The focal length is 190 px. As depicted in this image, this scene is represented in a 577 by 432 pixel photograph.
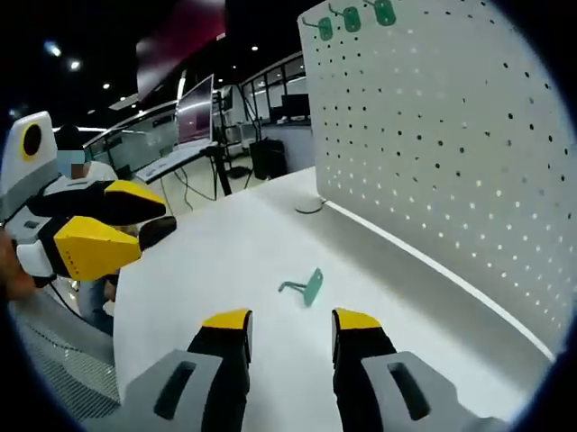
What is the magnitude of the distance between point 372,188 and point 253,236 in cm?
19.5

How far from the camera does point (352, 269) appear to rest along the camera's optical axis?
0.725ft

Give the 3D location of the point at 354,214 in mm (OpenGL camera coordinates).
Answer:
(110, 14, -319)

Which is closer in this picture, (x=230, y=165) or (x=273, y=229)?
(x=273, y=229)

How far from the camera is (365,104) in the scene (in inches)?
7.64

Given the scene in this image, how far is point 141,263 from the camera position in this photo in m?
0.27

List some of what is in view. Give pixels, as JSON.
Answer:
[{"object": "white perforated mounting plate", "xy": [451, 145]}, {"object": "green hook assembly", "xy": [306, 286]}]

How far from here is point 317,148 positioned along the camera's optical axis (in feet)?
1.03

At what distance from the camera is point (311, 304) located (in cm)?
18.8

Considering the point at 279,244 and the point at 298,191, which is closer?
the point at 279,244

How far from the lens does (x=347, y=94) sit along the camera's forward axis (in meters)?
0.21

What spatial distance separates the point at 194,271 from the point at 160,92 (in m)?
6.38

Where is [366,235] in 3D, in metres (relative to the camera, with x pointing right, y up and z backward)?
(0.112, -0.019, -0.271)

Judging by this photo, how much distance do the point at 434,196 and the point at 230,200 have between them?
0.40 meters

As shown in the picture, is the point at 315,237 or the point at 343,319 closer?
the point at 343,319

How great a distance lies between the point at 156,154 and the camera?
4311 mm

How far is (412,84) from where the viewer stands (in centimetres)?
12.9

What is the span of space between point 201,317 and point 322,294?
14.1 cm
